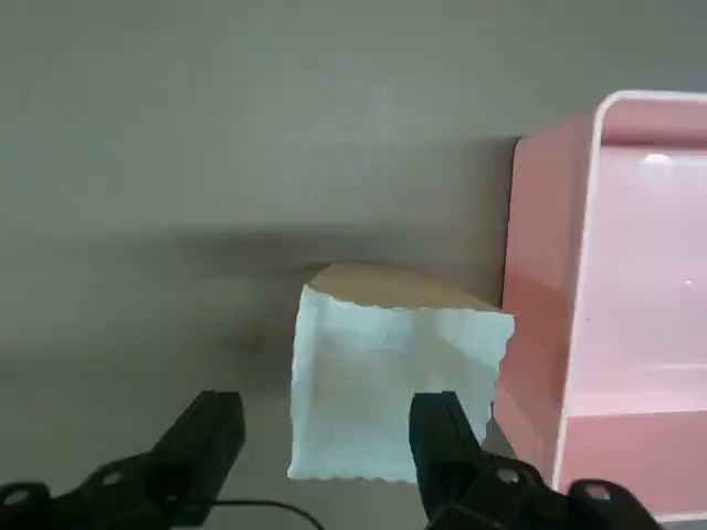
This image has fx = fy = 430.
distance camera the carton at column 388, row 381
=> 6.9 inches
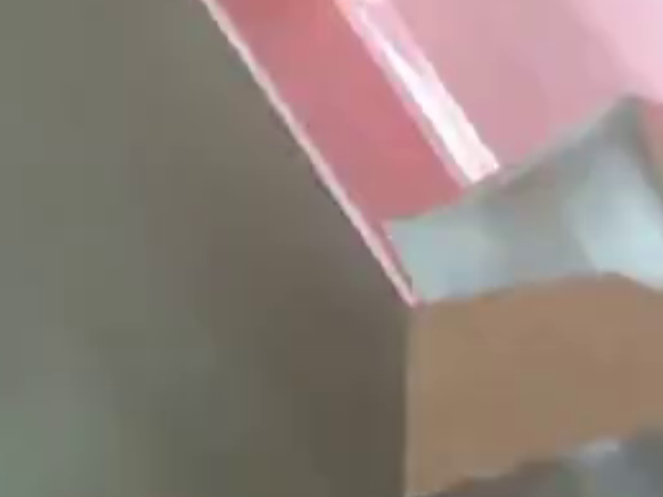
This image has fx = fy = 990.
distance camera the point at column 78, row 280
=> 21.0 inches
